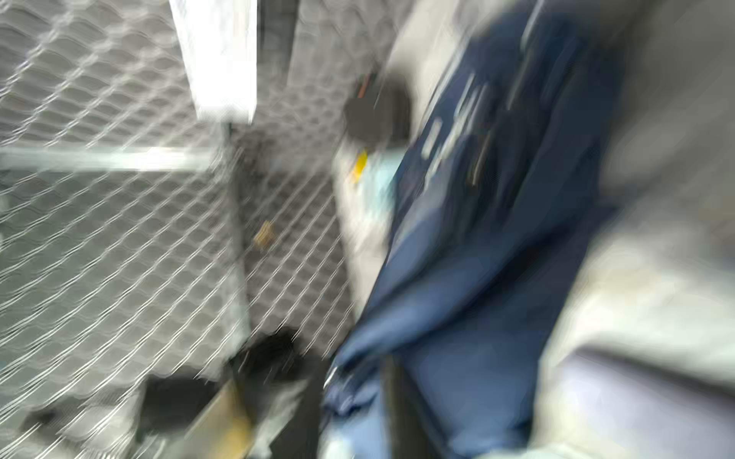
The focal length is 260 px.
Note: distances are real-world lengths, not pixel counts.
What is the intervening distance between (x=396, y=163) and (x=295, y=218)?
0.525 metres

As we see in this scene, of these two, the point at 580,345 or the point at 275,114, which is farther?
the point at 275,114

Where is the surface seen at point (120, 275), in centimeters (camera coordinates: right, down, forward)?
(-68.1, 13.5, 73.6)

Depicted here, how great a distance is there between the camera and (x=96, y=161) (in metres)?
0.786

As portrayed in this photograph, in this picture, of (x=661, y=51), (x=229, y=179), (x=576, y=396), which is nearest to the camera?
(x=661, y=51)

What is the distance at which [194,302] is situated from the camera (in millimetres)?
783

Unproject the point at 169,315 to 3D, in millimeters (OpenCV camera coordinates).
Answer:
(-550, 246, 752)

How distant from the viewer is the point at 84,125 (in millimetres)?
704

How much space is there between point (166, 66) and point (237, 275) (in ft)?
1.818

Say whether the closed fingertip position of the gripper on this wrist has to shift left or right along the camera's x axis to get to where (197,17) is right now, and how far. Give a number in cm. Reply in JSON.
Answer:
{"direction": "left", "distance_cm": 25.2}

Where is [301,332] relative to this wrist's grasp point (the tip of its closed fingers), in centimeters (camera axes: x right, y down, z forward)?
(-19.0, 28.5, 77.1)

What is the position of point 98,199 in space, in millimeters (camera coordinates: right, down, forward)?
(-774, -71, 766)

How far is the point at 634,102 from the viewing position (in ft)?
0.774

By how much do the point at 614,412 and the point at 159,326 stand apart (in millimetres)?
954

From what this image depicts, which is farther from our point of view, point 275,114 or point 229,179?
point 229,179

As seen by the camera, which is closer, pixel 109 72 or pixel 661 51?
pixel 661 51

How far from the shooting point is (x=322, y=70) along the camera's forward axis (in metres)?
0.666

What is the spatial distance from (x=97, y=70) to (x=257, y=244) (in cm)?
55.1

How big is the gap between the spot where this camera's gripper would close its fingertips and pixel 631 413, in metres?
0.300

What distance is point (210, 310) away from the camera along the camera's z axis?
786mm

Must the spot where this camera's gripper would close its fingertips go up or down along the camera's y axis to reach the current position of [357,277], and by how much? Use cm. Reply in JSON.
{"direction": "down", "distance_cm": 11.1}

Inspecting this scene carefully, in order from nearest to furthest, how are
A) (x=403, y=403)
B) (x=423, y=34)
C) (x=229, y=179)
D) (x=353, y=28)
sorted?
(x=403, y=403) < (x=423, y=34) < (x=353, y=28) < (x=229, y=179)

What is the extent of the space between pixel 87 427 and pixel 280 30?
995 mm

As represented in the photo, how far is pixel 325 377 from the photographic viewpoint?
0.874ft

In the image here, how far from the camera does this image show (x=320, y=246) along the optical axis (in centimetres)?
97.1

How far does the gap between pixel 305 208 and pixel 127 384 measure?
687 millimetres

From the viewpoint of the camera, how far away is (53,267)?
68.6cm
